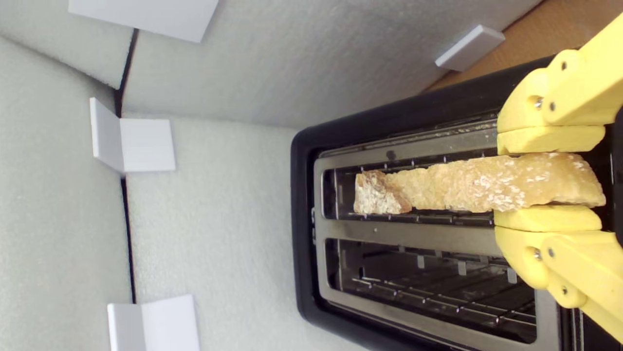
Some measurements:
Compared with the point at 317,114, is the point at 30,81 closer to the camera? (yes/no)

yes

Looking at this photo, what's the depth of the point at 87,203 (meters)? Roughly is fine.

0.37

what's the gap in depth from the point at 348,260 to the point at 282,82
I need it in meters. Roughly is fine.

0.09

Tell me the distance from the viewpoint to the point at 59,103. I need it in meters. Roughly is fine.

0.37

